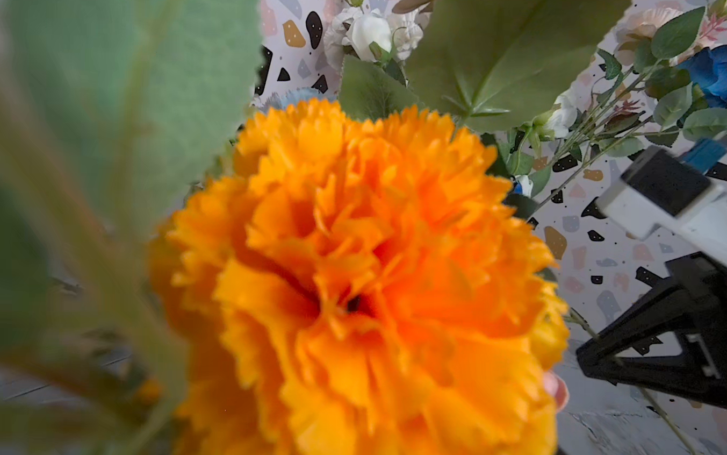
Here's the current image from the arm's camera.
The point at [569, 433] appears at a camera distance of 51.7 centimetres.
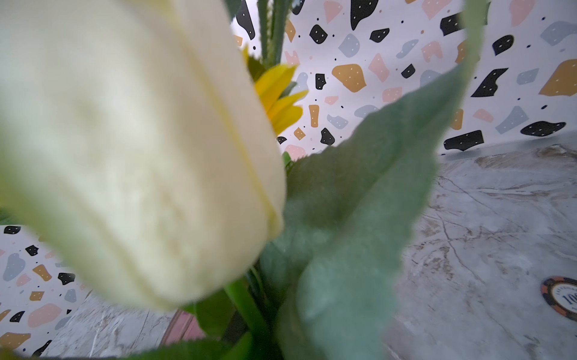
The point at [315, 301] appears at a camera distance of 7.7 centimetres.
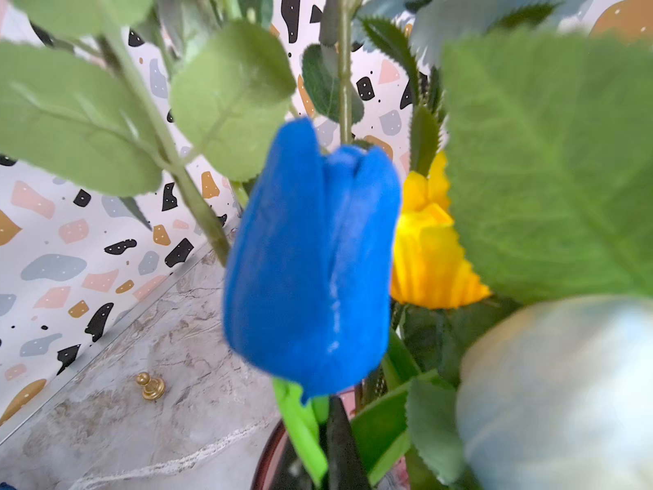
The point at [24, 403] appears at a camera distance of 32.8 centimetres.
